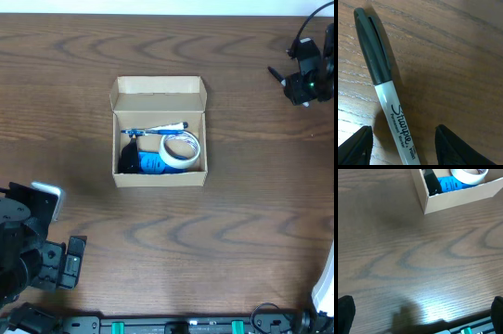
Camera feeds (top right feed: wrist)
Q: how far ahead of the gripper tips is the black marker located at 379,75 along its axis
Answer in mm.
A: 15 mm
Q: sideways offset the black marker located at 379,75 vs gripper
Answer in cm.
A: Left by 1.4 cm
